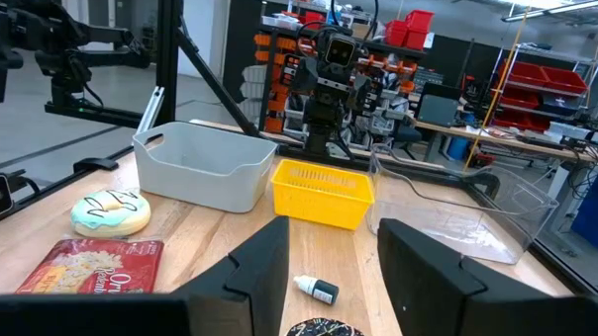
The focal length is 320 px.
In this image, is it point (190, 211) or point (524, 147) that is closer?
point (190, 211)

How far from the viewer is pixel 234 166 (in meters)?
0.571

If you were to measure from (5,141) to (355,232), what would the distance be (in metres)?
3.115

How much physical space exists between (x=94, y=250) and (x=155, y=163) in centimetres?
16.3

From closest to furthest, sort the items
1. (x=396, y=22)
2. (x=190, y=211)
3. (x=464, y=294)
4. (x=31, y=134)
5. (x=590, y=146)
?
(x=464, y=294) < (x=190, y=211) < (x=396, y=22) < (x=590, y=146) < (x=31, y=134)

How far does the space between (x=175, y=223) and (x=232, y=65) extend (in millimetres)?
4404

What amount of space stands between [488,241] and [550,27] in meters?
5.542

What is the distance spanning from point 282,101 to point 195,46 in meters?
2.093

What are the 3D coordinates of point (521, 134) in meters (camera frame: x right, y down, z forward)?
(1.773, -0.264, 2.516)

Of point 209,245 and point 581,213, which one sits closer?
point 209,245

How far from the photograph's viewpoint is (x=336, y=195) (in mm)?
450

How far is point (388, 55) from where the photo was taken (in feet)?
7.218

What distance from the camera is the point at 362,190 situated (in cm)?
52.4

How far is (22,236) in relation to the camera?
0.342 m

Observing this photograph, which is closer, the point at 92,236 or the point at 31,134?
the point at 92,236

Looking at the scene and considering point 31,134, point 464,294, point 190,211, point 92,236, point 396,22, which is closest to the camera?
point 464,294

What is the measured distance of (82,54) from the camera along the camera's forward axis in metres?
0.725

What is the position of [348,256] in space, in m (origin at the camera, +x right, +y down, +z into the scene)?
(0.064, 0.116, 0.415)

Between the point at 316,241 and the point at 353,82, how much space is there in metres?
0.285

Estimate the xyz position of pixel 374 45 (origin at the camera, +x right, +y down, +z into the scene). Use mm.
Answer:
(514, -830, 2173)

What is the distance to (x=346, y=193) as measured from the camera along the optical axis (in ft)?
1.789

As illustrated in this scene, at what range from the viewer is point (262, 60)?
2.787 metres

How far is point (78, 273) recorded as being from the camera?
287 mm
